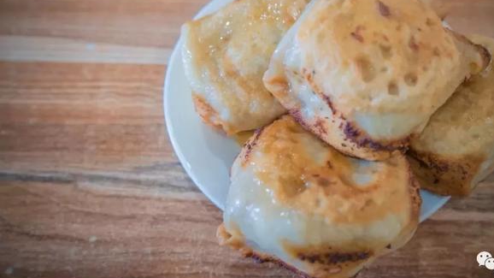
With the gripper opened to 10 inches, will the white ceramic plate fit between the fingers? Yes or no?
yes

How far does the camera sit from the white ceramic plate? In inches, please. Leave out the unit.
17.7

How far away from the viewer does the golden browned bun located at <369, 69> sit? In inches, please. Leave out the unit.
14.6

